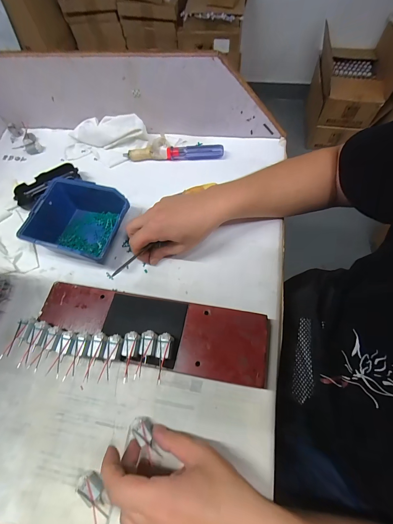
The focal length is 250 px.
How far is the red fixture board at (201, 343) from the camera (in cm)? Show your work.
Edge pixels: (39, 315), (267, 353)
Physical span ≈ 29.2 cm
Apparent span = √((267 - 39)² + (353 - 315)²) = 231 px
Distance = focal length · physical span / apparent span = 250 · 29.2 / 231 = 31.6 cm
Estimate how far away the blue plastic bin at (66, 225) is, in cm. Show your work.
Edge pixels: (34, 205), (117, 232)
Physical span ≈ 13.2 cm
Apparent span = √((117 - 34)² + (232 - 205)²) = 87 px
Distance = focal length · physical span / apparent span = 250 · 13.2 / 87 = 37.9 cm
